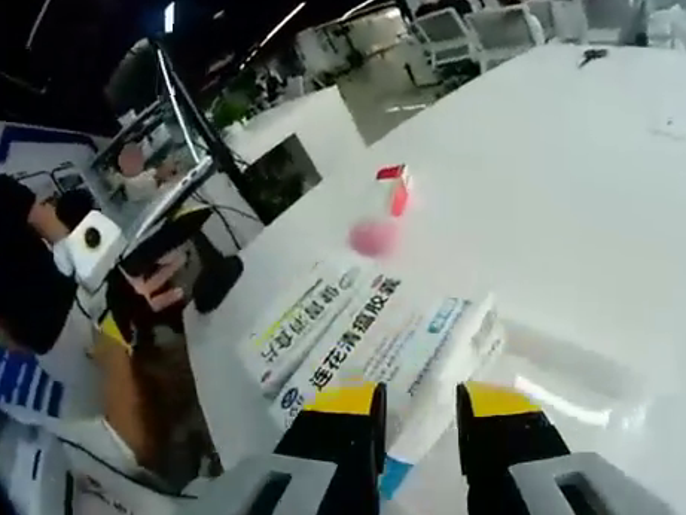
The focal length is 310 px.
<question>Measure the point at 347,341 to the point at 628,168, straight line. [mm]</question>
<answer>Looks like 318 mm.</answer>
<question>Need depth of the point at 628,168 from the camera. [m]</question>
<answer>0.214 m from the camera.</answer>
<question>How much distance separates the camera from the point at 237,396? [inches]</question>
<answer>Looks like 11.0 in.</answer>
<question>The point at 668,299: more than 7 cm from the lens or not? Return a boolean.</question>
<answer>True</answer>
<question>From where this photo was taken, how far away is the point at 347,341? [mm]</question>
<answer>Somewhere near 174 mm.</answer>
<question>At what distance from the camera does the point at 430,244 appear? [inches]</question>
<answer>It's roughly 11.5 in from the lens.</answer>
